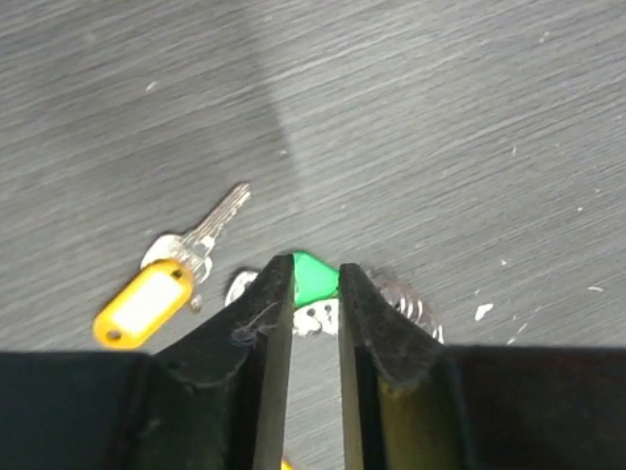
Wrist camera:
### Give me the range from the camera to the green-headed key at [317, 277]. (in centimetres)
Depth: 22.4 cm.

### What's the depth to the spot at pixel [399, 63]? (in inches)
It's about 7.7 in away.

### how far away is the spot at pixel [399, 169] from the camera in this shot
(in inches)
About 8.5 in from the camera.

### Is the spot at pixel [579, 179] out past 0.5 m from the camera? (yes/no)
No

